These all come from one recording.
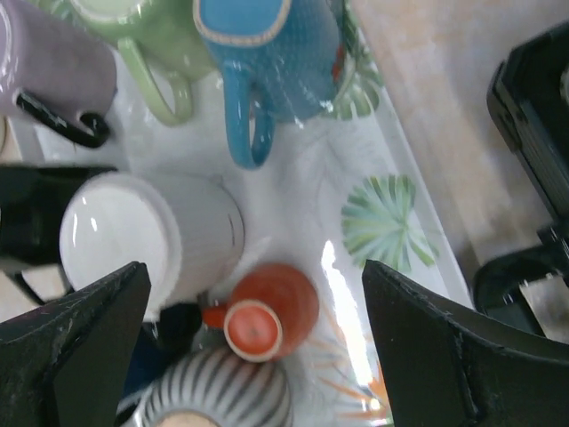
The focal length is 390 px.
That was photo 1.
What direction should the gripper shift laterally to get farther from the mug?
right
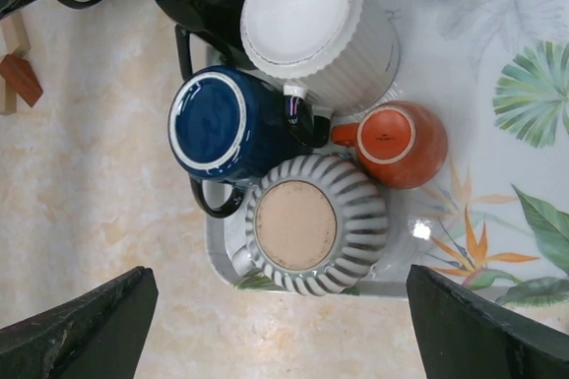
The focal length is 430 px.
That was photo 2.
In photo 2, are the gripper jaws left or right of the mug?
left
